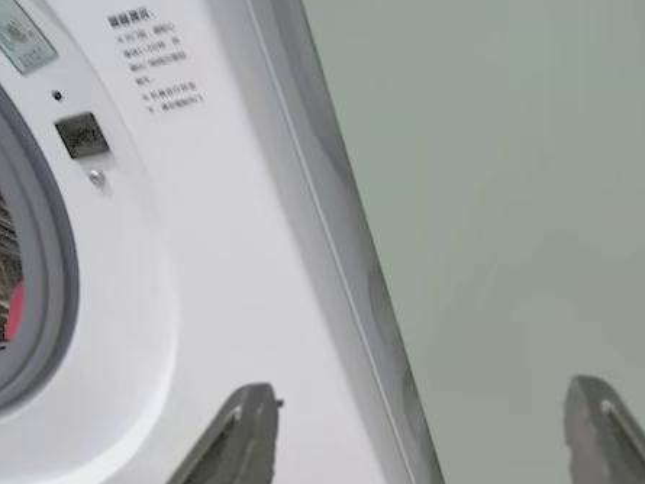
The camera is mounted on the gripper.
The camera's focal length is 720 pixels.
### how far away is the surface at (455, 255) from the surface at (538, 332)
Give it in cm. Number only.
7.1

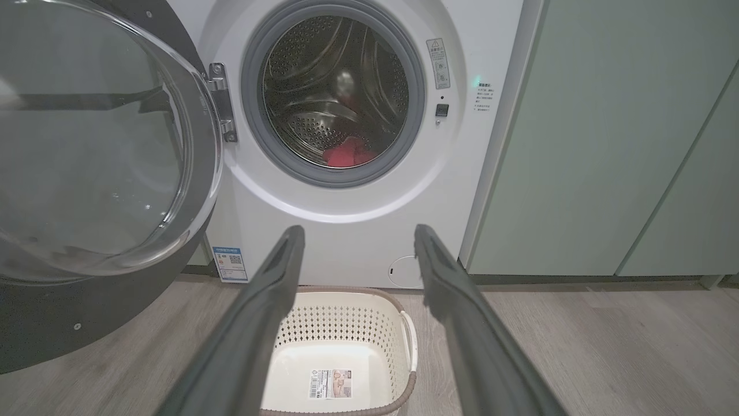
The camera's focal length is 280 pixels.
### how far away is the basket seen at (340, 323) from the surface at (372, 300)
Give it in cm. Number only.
10.0

